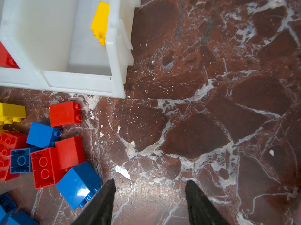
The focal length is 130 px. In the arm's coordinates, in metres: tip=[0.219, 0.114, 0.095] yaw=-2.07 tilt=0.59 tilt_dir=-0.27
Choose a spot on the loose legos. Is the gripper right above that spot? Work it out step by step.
Loose legos: pixel (54, 156)
Spot straight below the gripper: (156, 157)
Gap right in the image ≈ -0.145 m
Gap up in the image ≈ 0.002 m
Image right, in the arm's axes = (cos(yaw), sin(yaw)) = (cos(-2.07), sin(-2.07)) = (-0.479, -0.878)
Image up, in the arm's axes = (-sin(yaw), cos(yaw)) = (0.878, -0.479)
Move = gap right × image right + gap up × image up = -0.145 × (-0.479, -0.878) + 0.002 × (0.878, -0.479) = (0.071, 0.126) m
Goal = tip + move = (0.219, 0.114) + (0.071, 0.126) = (0.290, 0.240) m
Length of the move = √(0.071² + 0.126²) = 0.145 m
Lined up (within 0.02 m)? 0.145 ≥ 0.02, so no
